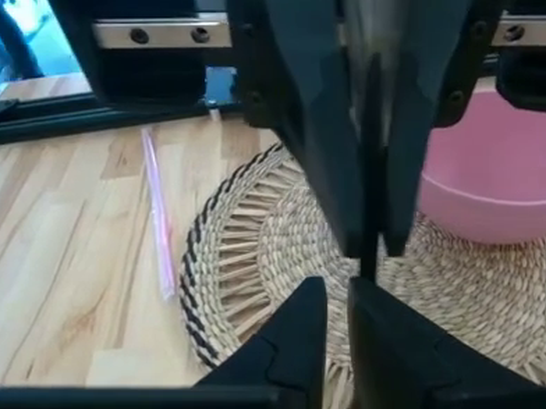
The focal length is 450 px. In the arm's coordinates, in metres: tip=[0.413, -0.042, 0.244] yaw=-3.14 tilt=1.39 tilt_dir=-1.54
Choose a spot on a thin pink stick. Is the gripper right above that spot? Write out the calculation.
Thin pink stick: pixel (159, 210)
Where the gripper would land: (338, 299)
Offset right in the picture ≈ -0.167 m
Offset up in the picture ≈ 0.300 m
Picture right, in the arm's axes = (cos(yaw), sin(yaw)) = (cos(-3.14), sin(-3.14)) = (-1.000, -0.002)
Picture up, in the arm's axes = (-sin(yaw), cos(yaw)) = (0.002, -1.000)
Move = offset right × picture right + offset up × picture up = -0.167 × (-1.000, -0.002) + 0.300 × (0.002, -1.000) = (0.168, -0.300) m
Target = tip + move = (0.413, -0.042) + (0.168, -0.300) = (0.581, -0.342) m
Length of the move = √(0.168² + (-0.300)²) = 0.344 m
Lined up (within 0.02 m)? 0.344 ≥ 0.02, so no
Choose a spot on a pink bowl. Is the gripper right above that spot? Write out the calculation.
Pink bowl: pixel (518, 163)
Where the gripper would land: (338, 299)
Offset right in the picture ≈ 0.162 m
Offset up in the picture ≈ 0.268 m
Picture right, in the arm's axes = (cos(yaw), sin(yaw)) = (cos(-3.14), sin(-3.14)) = (-1.000, -0.002)
Picture up, in the arm's axes = (-sin(yaw), cos(yaw)) = (0.002, -1.000)
Move = offset right × picture right + offset up × picture up = 0.162 × (-1.000, -0.002) + 0.268 × (0.002, -1.000) = (-0.161, -0.268) m
Target = tip + move = (0.413, -0.042) + (-0.161, -0.268) = (0.252, -0.310) m
Length of the move = √((-0.161)² + (-0.268)²) = 0.313 m
Lined up (within 0.02 m)? 0.313 ≥ 0.02, so no
